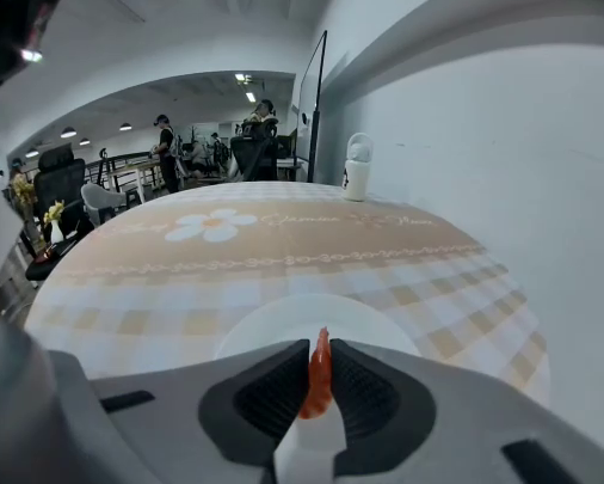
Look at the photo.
Query: Point x=198, y=114 is how far from the camera, in centimetres? Use a full sentence.
Result: The distance between the lens and point x=198, y=114 is 476.2 centimetres.
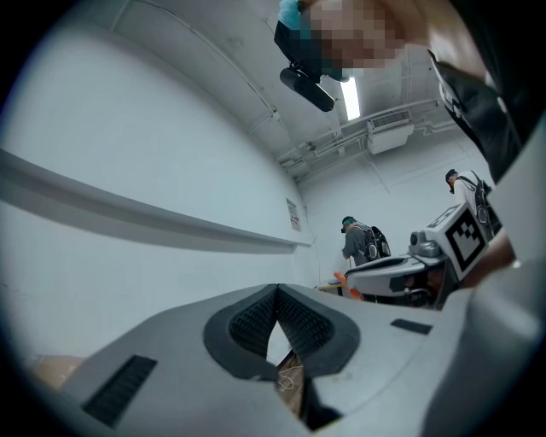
Query: Point x=252, y=166 is how far from the camera, in centimetres? Use a full sentence.
Result: The distance between the lens and point x=252, y=166 is 148.0 centimetres.
